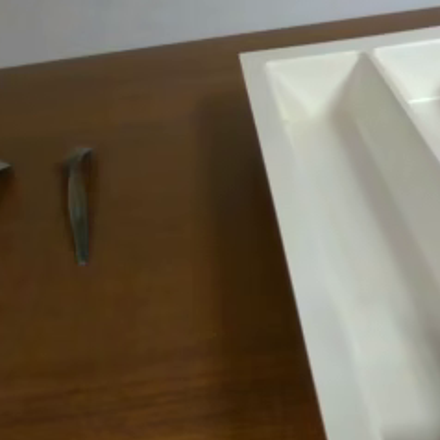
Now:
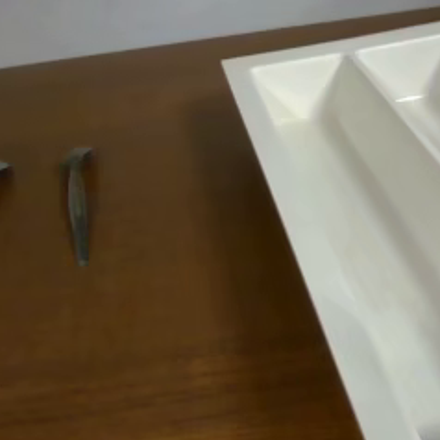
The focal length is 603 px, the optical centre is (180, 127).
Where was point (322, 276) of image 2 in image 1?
[320, 277]
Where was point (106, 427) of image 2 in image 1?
[105, 428]
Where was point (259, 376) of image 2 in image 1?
[258, 377]
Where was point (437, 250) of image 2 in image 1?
[435, 251]
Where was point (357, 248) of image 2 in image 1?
[356, 249]
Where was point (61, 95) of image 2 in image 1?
[61, 95]
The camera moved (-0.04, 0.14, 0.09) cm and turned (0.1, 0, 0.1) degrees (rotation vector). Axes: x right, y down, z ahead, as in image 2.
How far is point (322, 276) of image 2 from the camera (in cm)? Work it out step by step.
In image 1: (320, 277)
Lens distortion: small
Without the rotation = (320, 277) rotated by (-0.1, 0, -0.1) degrees = (320, 278)
Disparity in x = 320 - 322 = -2 px, too small to triangulate
Depth ≈ 26.1 cm
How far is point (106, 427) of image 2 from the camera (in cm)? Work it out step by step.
In image 1: (105, 428)
Lens distortion: small
Without the rotation = (105, 428) rotated by (-0.1, 0, -0.1) degrees = (105, 429)
Disparity in y = 429 - 427 = 2 px, too small to triangulate
Depth ≈ 26.8 cm
